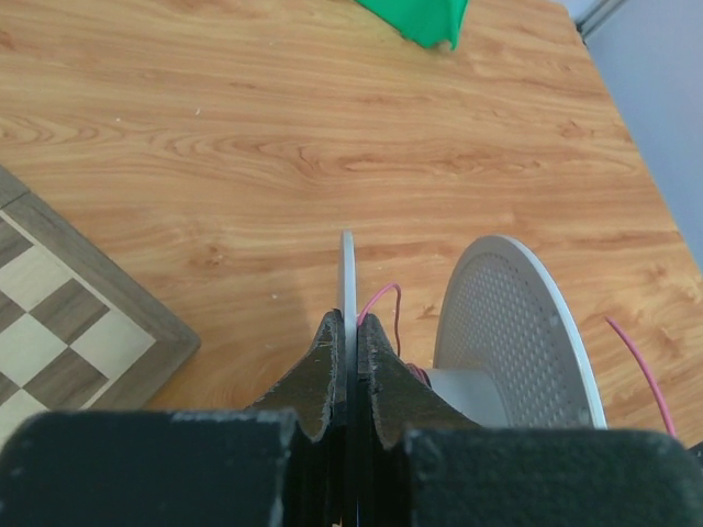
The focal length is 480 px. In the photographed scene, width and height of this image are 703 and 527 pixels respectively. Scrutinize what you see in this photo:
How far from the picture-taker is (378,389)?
3.45 inches

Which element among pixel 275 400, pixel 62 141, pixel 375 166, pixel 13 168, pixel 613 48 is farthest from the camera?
pixel 613 48

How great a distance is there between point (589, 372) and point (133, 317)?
262mm

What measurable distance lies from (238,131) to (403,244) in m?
0.180

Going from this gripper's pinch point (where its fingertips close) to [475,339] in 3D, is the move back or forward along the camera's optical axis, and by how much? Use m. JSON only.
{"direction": "forward", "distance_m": 0.063}

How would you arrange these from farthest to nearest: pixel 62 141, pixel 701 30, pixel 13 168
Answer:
pixel 701 30, pixel 62 141, pixel 13 168

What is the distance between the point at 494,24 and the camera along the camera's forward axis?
27.40 inches

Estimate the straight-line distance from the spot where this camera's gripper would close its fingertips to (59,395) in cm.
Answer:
20.5

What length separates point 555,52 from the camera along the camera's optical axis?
750 millimetres

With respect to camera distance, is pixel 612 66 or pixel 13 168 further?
pixel 612 66

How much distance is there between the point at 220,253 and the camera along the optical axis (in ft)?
1.197

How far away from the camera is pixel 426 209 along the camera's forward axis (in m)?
0.482

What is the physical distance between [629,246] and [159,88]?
0.588 metres

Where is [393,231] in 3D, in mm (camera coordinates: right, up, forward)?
(40, 30, 450)

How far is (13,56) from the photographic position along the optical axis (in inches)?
13.96

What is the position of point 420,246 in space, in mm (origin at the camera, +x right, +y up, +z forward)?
(66, 16, 458)

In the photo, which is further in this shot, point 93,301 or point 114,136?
point 114,136

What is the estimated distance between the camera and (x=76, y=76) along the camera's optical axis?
0.370 meters

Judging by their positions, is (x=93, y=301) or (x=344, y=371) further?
(x=93, y=301)

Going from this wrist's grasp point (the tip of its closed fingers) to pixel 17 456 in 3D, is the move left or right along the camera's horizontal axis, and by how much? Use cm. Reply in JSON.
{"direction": "left", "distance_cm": 2.5}

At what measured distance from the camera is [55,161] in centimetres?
33.7

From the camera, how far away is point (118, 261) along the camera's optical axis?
329 mm

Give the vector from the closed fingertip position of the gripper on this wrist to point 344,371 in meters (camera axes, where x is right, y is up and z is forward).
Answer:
(-0.002, -0.004, -0.050)

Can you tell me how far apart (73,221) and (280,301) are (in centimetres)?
15.5

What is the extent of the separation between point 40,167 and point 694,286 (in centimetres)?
78.1

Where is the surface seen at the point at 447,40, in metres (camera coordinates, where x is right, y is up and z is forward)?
(0.126, 0.293, 0.621)
